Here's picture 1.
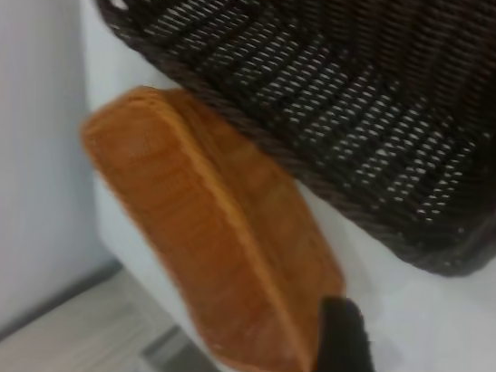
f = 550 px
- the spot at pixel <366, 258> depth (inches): 17.4
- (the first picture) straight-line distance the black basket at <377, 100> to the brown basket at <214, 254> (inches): 11.7
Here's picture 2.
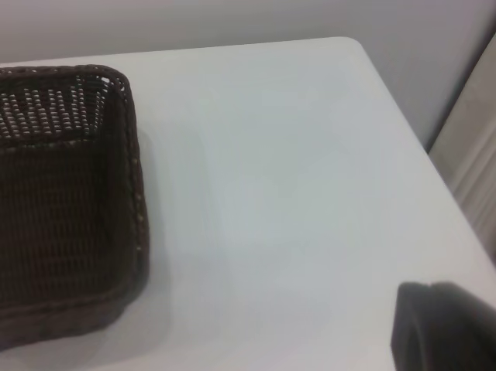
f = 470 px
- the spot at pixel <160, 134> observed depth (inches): 22.5
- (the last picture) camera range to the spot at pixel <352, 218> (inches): 19.8
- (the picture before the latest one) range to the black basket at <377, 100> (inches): 12.8
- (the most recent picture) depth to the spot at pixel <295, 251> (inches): 18.7
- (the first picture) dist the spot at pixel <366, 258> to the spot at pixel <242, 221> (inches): 4.5
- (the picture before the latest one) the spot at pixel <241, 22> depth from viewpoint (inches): 13.9
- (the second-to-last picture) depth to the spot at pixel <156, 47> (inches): 12.8
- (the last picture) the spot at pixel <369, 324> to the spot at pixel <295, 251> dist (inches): 3.8
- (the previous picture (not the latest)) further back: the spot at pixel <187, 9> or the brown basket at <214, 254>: brown basket at <214, 254>
